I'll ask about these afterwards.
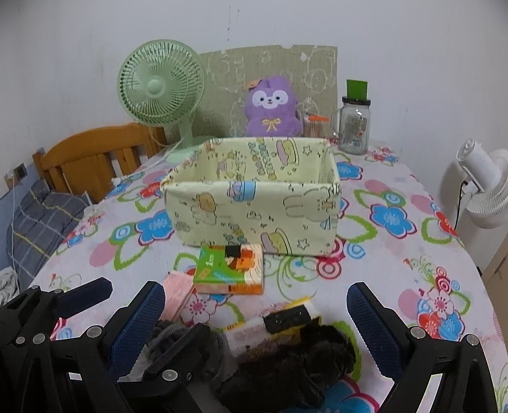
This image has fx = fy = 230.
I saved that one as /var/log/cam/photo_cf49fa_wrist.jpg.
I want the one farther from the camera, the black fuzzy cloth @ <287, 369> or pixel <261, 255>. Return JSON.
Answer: {"result": "pixel <261, 255>"}
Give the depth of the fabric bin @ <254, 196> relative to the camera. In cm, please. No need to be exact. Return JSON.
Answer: {"result_cm": 22}
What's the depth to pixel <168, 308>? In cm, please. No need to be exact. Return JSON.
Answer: {"result_cm": 20}
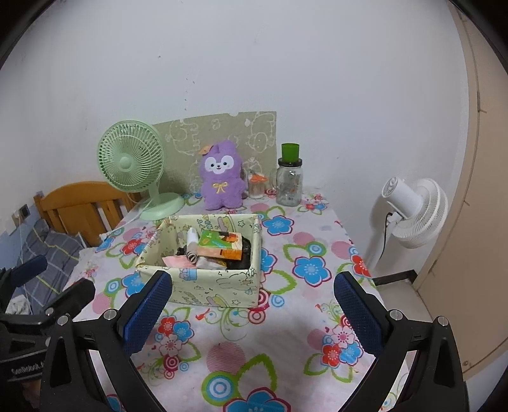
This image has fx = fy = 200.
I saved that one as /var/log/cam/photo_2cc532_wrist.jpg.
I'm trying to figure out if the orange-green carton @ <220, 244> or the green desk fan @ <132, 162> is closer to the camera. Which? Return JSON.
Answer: {"result": "orange-green carton"}
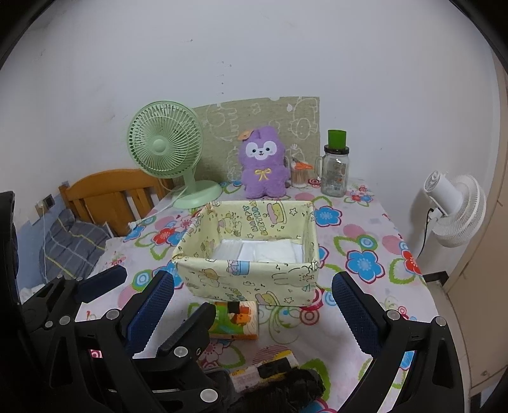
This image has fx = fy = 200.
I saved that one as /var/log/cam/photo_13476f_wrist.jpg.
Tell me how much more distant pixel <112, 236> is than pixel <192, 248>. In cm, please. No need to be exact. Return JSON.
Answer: {"result_cm": 57}
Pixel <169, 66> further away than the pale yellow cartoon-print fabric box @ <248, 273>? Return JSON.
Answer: {"result": true}
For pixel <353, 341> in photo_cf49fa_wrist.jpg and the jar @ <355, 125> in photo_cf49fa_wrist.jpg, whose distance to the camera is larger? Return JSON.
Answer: {"result": "jar @ <355, 125> in photo_cf49fa_wrist.jpg"}
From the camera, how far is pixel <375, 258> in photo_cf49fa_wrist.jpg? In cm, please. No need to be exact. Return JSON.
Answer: {"result_cm": 25}
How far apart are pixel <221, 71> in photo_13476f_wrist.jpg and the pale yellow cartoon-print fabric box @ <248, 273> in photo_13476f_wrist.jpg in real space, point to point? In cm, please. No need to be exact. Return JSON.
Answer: {"result_cm": 60}
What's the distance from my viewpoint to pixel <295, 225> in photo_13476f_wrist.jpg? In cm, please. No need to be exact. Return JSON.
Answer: {"result_cm": 36}
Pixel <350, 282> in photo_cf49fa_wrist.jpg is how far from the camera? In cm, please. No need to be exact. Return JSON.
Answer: {"result_cm": 22}
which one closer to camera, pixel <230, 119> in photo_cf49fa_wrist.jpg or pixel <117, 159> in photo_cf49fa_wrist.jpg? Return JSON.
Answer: {"result": "pixel <230, 119> in photo_cf49fa_wrist.jpg"}
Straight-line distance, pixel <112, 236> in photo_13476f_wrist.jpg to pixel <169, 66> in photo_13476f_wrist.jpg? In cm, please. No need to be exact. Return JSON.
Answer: {"result_cm": 88}
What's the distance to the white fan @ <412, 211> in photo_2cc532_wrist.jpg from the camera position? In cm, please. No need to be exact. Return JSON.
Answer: {"result_cm": 53}
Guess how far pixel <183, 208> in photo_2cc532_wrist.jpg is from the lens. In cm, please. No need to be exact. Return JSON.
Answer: {"result_cm": 63}
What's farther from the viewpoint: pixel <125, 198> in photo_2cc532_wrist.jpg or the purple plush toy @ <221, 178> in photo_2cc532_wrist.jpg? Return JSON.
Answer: {"result": "pixel <125, 198> in photo_2cc532_wrist.jpg"}
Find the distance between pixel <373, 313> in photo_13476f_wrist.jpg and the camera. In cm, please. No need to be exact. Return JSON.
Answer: {"result_cm": 7}
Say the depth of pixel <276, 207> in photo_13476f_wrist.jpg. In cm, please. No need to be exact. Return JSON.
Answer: {"result_cm": 35}
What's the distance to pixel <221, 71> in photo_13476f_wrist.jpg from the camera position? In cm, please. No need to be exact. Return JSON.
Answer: {"result_cm": 49}
